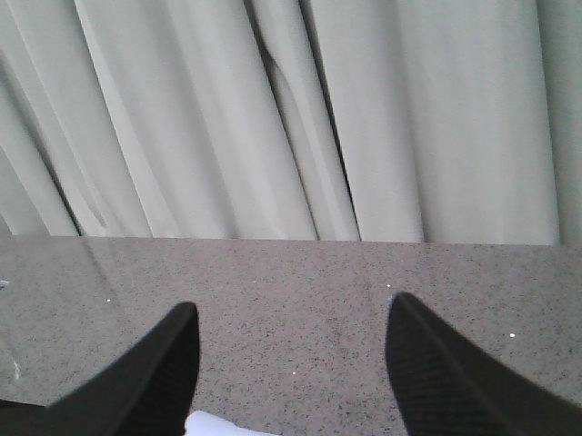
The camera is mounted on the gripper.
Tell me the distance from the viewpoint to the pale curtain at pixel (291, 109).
Looks like 65.0 centimetres.
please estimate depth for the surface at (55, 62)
The depth is 77.1 centimetres.
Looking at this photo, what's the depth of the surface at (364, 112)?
Approximately 58.7 centimetres.
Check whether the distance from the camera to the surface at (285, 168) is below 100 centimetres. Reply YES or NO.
YES.
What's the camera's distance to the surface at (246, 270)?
69.0 centimetres, roughly.
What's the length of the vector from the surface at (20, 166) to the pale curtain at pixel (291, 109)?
66.2 centimetres
